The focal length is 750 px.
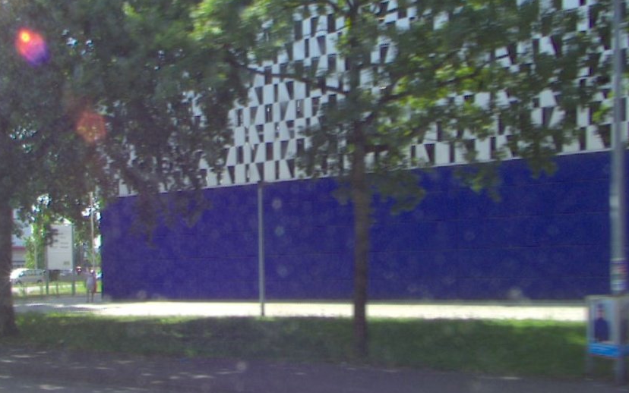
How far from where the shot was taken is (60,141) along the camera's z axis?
19.8m

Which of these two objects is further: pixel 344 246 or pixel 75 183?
pixel 344 246

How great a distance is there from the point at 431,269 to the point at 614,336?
16.6 metres

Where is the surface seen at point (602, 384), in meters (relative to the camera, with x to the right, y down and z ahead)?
(4.28, 2.74, 11.60)

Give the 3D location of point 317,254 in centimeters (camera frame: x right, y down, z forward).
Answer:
(6, 224, 3027)

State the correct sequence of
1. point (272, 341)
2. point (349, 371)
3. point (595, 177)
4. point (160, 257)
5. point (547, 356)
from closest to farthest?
1. point (349, 371)
2. point (547, 356)
3. point (272, 341)
4. point (595, 177)
5. point (160, 257)

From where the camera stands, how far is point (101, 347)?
16542 mm

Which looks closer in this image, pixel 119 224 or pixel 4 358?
pixel 4 358

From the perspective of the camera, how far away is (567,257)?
26287 millimetres

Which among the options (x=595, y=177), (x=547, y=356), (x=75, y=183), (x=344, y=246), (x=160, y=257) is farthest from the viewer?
(x=160, y=257)

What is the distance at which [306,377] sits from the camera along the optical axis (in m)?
12.3

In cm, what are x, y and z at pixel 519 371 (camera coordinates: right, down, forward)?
(337, 282, 1272)

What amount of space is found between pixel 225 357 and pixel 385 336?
4.23 meters

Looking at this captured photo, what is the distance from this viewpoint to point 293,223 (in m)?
30.8

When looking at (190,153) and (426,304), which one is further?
(426,304)

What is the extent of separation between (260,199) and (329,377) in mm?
19657

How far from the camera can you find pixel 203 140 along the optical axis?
18079 millimetres

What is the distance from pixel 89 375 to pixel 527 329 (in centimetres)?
1016

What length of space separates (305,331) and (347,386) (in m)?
7.31

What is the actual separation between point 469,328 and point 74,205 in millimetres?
11951

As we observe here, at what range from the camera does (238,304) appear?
30.2m

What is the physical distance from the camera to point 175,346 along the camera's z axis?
16.2 m

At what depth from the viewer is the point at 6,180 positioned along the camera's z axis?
17.8m
